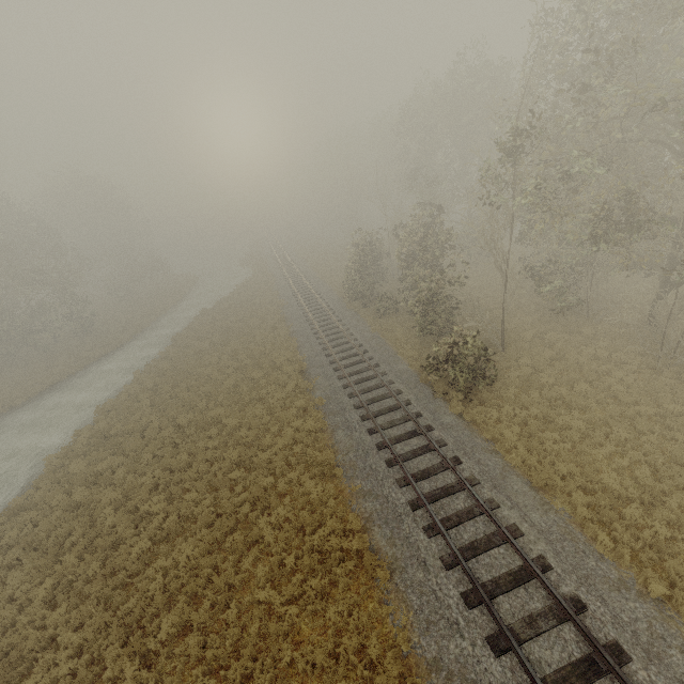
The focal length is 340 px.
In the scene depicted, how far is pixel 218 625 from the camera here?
986cm

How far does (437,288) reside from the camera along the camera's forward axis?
64.2 ft

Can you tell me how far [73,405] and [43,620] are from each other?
57.2 ft

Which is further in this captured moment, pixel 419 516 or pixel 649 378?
pixel 649 378

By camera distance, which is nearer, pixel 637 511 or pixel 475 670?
pixel 475 670

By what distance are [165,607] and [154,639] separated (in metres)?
0.98

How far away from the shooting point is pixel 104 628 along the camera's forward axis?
10.2 meters

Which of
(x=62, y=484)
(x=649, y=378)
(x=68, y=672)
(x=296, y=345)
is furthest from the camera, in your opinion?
(x=296, y=345)

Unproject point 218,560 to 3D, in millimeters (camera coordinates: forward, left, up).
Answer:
(11398, 4114, -7284)

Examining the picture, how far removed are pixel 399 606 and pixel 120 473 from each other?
13714mm

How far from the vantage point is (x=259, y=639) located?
9219 millimetres

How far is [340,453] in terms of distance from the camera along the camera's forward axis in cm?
1426

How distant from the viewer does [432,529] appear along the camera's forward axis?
33.9ft

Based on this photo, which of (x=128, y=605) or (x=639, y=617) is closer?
(x=639, y=617)

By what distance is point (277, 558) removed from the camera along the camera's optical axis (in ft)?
36.1

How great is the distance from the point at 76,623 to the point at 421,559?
10.8 metres

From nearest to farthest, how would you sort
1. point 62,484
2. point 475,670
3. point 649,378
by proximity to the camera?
point 475,670 → point 649,378 → point 62,484

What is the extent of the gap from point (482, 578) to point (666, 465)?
7.68 m

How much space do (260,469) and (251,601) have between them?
5.01 meters

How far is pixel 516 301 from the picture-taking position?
2434cm
